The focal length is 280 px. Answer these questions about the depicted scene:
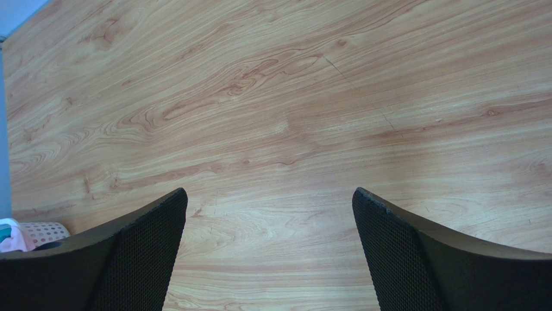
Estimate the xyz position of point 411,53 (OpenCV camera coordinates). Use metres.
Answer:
(0.139, -0.101, 0.276)

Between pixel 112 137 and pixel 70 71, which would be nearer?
pixel 112 137

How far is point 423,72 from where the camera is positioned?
0.888ft

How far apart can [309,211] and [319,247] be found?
41 mm

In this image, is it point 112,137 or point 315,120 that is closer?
point 315,120

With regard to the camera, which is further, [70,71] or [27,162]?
[27,162]

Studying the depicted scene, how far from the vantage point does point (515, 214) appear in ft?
0.773

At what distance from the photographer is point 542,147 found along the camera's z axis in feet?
0.751

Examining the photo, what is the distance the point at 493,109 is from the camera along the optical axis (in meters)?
0.244

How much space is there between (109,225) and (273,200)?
259 mm

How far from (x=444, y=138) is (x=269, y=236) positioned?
8.65 inches

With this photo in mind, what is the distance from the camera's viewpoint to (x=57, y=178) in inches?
22.88

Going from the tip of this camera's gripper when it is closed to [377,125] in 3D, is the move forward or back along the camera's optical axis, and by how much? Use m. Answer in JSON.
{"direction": "forward", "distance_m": 0.140}

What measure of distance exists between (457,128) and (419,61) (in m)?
0.074

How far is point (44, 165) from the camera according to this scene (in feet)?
1.991

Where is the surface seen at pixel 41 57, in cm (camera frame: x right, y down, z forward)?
(-52.3, -21.9, 62.3)

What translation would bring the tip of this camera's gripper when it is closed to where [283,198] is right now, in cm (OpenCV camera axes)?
(1.3, 3.6, 18.9)

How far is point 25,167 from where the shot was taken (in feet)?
2.131

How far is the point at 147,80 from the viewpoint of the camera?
456mm

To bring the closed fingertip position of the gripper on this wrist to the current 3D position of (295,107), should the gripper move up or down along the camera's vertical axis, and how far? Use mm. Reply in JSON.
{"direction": "up", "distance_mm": 73}

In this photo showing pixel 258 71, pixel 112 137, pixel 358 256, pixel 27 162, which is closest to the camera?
pixel 358 256

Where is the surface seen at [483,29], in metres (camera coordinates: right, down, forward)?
(0.191, -0.113, 0.248)

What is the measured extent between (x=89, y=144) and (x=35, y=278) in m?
0.569

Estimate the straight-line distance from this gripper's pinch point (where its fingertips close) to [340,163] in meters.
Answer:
0.175

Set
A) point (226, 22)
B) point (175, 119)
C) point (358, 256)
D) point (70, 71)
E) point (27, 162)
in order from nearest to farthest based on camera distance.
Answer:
point (358, 256) → point (226, 22) → point (175, 119) → point (70, 71) → point (27, 162)

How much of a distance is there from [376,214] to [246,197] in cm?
26.2

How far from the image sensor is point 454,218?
25.6 centimetres
